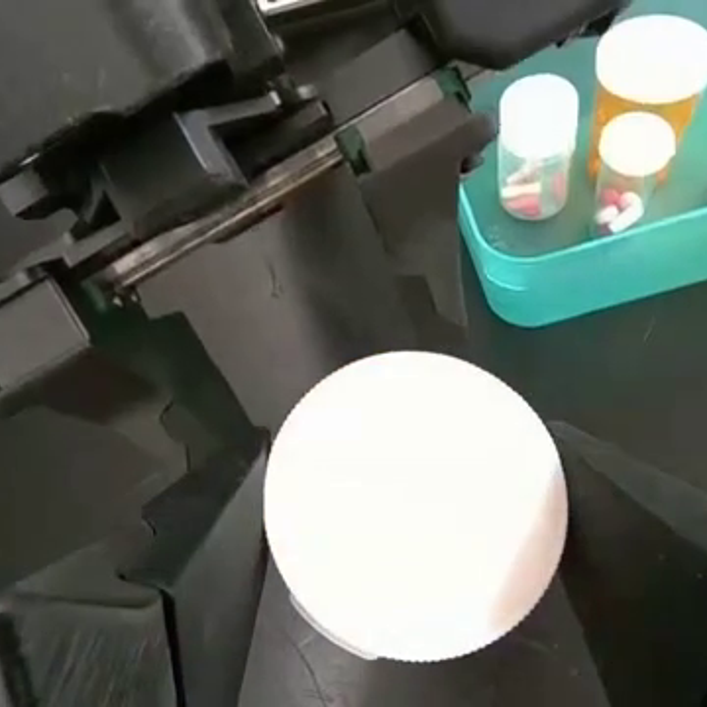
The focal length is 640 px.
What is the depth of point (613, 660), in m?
0.085
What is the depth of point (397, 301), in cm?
30.0
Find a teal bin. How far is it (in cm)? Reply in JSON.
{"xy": [560, 273], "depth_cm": 23.6}
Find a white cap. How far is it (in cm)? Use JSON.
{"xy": [415, 484], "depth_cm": 9.3}
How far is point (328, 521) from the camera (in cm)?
9.2
